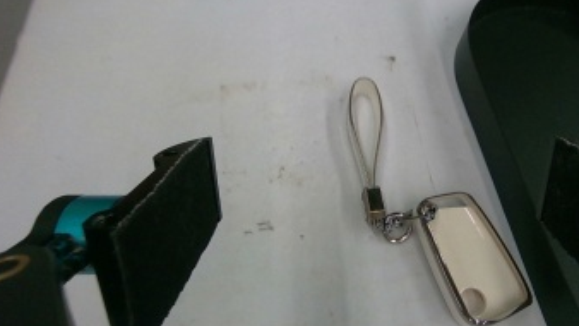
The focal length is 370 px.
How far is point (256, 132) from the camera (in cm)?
23.5
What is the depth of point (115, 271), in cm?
6.1
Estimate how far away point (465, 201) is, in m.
0.209
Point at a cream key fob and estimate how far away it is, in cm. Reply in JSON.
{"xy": [483, 289], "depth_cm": 18.4}
